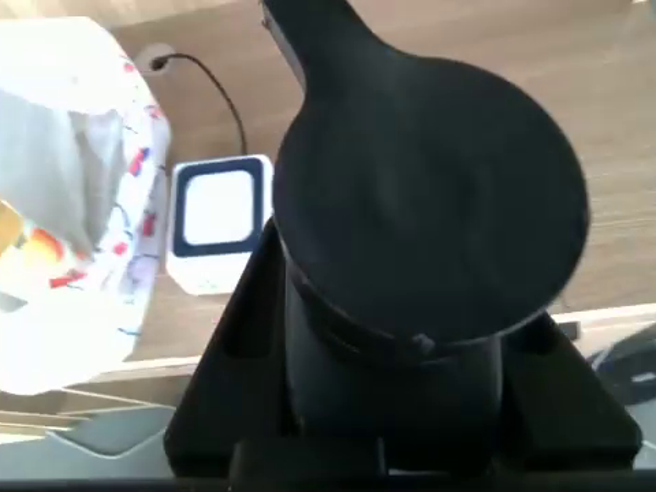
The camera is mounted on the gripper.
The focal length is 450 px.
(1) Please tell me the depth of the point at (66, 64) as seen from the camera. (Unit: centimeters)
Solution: 46.9
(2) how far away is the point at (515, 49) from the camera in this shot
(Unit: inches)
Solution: 19.3
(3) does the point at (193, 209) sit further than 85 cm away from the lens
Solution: no
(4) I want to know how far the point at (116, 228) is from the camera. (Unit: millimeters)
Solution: 392
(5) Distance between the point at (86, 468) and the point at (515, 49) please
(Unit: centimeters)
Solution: 127.7
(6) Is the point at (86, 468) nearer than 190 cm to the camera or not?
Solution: yes
